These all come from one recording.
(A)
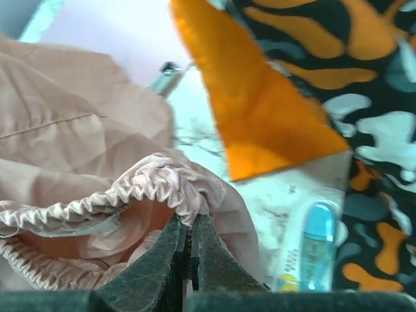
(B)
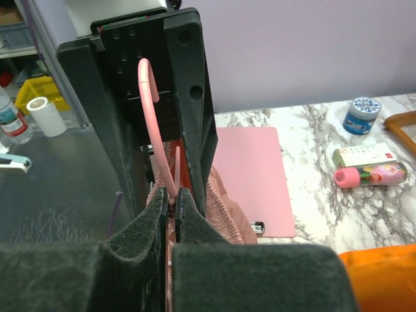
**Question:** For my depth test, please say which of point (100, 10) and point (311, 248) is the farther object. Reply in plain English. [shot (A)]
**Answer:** Looks like point (100, 10).

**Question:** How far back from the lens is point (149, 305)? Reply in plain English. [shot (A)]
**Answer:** Approximately 6.6 cm.

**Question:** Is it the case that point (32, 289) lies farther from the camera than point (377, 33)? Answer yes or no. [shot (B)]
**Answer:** No.

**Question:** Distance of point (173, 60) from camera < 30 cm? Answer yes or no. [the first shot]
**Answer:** No.

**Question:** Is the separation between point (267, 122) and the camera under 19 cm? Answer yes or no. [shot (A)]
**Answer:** No.

